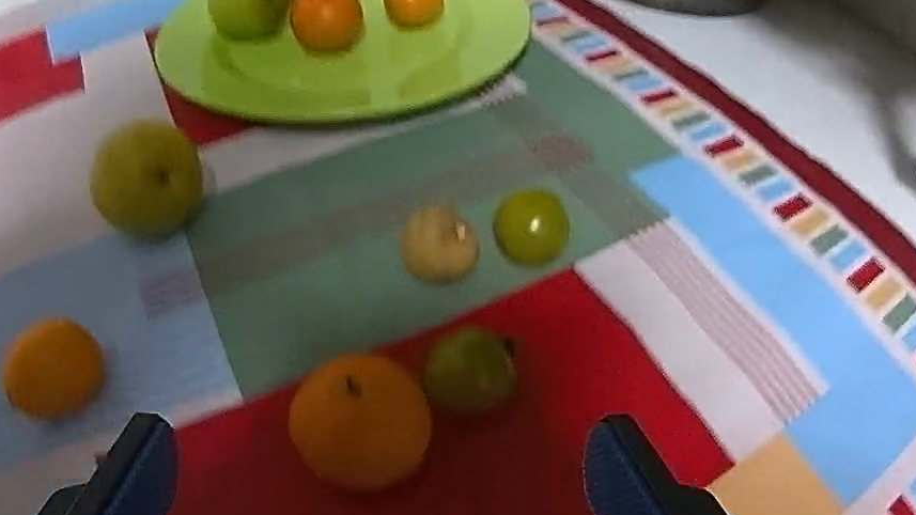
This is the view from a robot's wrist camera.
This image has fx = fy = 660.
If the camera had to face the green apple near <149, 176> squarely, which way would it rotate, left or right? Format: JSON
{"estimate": "left"}
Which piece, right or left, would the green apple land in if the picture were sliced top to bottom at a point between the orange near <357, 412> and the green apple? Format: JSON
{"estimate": "left"}
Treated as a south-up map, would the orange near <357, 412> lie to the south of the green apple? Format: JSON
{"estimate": "no"}
